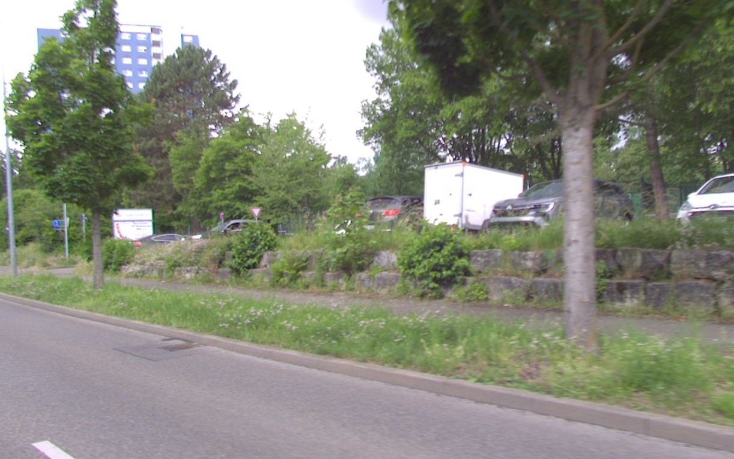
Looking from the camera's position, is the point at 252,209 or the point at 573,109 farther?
the point at 252,209

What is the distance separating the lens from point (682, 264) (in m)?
9.24

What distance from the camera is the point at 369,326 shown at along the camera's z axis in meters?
8.04

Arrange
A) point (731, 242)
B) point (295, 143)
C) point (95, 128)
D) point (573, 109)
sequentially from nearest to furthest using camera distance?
point (573, 109) < point (731, 242) < point (95, 128) < point (295, 143)

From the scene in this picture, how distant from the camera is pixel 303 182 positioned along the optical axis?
44955 mm

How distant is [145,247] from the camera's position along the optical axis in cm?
2836

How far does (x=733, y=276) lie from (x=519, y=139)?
64.4 feet

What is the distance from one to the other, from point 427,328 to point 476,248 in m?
5.15

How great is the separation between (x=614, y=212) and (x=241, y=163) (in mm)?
39907

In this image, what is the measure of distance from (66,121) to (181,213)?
4017cm

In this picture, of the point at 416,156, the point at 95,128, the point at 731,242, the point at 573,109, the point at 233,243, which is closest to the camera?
the point at 573,109

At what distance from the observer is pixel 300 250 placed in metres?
17.4

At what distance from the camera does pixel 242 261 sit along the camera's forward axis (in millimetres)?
18197

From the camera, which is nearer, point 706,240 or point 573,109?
point 573,109

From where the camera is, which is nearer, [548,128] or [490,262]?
[490,262]

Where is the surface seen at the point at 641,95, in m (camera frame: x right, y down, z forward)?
(2.77, -1.32, 5.97)

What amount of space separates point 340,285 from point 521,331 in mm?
8067

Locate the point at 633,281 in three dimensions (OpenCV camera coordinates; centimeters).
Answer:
(437, 82, 962)

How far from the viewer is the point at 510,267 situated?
1148 centimetres

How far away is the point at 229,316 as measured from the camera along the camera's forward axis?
10.9 metres

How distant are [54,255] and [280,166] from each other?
15.9 m

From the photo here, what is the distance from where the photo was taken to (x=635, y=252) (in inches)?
384

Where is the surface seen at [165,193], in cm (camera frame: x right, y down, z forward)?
(-1803, -308, 5458)
